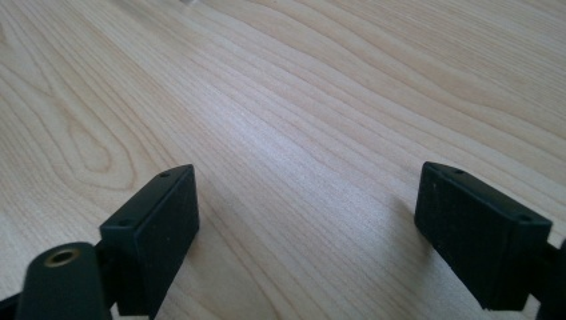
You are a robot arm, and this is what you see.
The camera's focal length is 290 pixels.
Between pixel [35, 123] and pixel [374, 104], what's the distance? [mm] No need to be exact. 148
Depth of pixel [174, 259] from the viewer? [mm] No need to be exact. 72
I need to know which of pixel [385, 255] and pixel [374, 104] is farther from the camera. pixel [374, 104]
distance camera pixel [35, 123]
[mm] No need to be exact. 124
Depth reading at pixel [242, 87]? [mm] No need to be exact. 134
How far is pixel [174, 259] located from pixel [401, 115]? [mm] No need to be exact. 106
